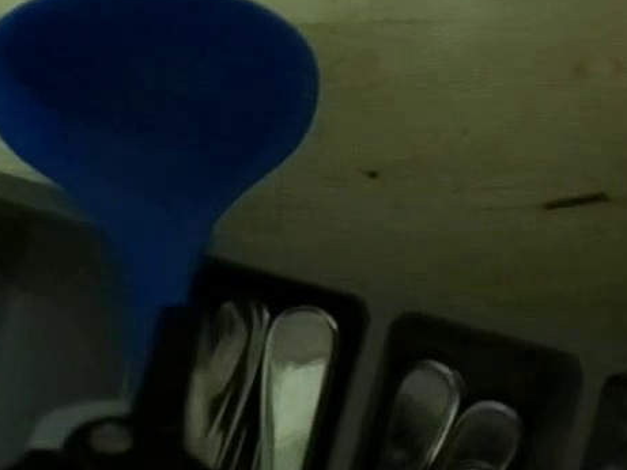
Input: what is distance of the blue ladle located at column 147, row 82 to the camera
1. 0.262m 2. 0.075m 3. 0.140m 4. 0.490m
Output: 1
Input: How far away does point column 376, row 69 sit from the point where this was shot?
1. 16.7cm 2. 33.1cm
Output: 2
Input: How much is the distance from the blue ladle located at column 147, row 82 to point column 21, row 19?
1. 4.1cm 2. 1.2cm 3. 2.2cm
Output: 1
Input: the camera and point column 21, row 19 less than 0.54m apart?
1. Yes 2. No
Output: 1
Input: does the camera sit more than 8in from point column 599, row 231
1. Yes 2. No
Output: 1
